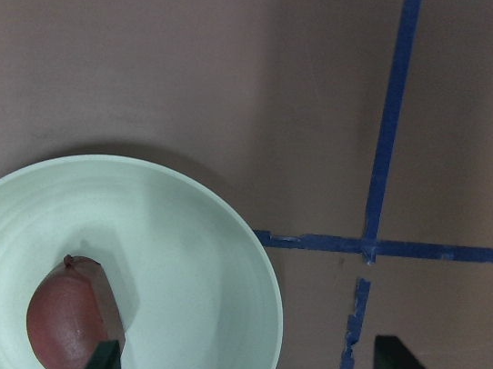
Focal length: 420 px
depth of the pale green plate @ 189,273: 253 millimetres.
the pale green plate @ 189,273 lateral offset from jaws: Left: 26 millimetres.
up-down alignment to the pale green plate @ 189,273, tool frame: Up: 3 millimetres.
